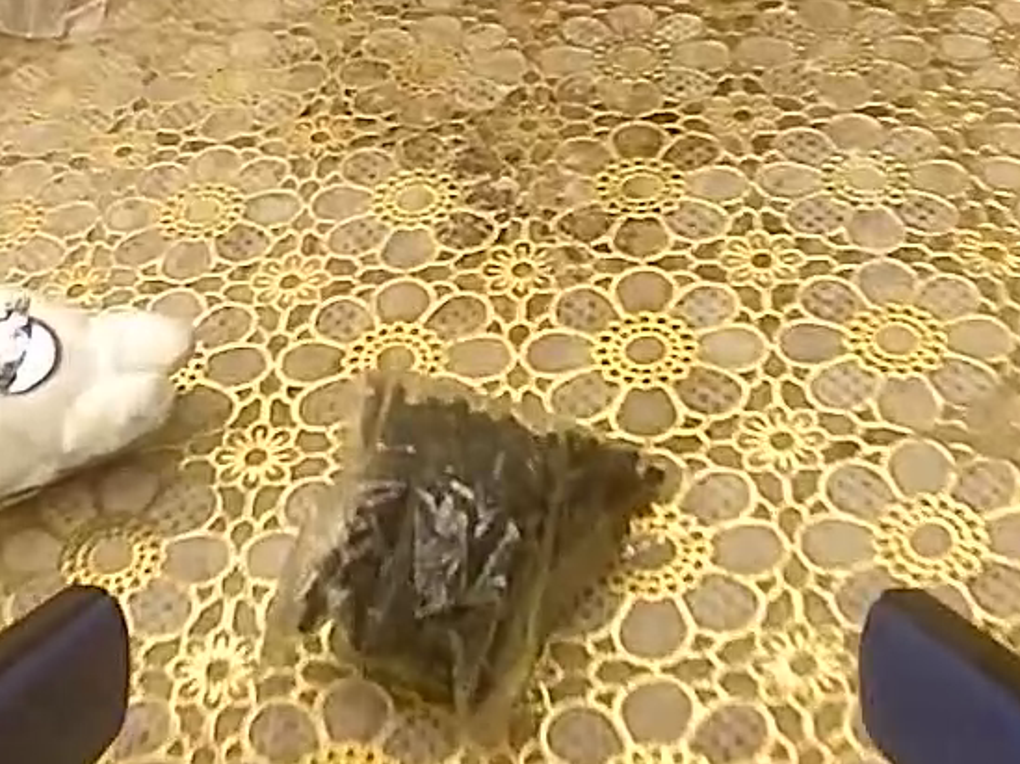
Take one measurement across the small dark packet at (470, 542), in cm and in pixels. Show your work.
Actual span ≈ 4.7 cm
Opposite edges: (402, 696), (523, 424)
Span in the image = √((523 − 402)² + (696 − 424)²) = 298 px
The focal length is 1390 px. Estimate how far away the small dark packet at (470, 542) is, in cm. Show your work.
Depth = focal length × actual span / span in the image = 1390 × 4.7 / 298 = 21.9 cm
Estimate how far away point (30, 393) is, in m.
0.24
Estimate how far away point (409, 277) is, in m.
0.28
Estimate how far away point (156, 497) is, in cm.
24.9
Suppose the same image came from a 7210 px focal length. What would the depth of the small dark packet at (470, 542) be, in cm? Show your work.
Depth = focal length × actual span / span in the image = 7210 × 4.7 / 298 = 113.7 cm
